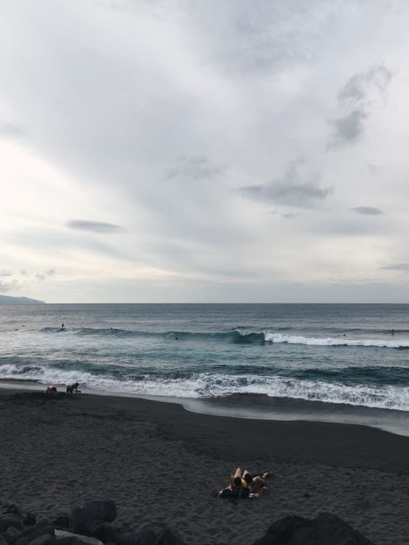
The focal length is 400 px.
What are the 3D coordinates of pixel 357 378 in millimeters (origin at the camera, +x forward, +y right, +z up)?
(24120, 9228, -6444)

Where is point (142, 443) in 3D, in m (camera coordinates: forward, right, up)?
(13.63, -2.09, -5.77)

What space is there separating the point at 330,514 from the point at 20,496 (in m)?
6.92

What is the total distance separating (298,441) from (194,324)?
61.7m

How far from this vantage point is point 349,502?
9223mm

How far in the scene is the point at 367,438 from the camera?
14292mm

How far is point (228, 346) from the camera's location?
40603 mm

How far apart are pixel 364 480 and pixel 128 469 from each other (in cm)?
634

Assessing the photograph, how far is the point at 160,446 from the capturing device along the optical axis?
13.3m

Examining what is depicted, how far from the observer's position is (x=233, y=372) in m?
26.8

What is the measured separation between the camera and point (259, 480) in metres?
9.66

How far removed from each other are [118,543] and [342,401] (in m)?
15.6

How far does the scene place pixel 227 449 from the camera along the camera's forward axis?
13.0 m

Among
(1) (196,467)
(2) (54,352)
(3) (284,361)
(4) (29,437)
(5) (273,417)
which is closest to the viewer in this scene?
(1) (196,467)

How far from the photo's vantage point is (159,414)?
17.7 metres

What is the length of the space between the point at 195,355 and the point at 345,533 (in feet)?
94.6

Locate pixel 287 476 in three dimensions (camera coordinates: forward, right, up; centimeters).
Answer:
(1089, 224, -551)

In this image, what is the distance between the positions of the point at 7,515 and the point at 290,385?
17.4 m

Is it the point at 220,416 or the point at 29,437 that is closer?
the point at 29,437

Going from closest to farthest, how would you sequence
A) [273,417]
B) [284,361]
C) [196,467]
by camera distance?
[196,467], [273,417], [284,361]

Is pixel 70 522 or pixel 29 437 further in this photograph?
pixel 29 437

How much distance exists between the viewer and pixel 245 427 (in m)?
15.6

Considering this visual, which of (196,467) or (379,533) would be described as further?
(196,467)
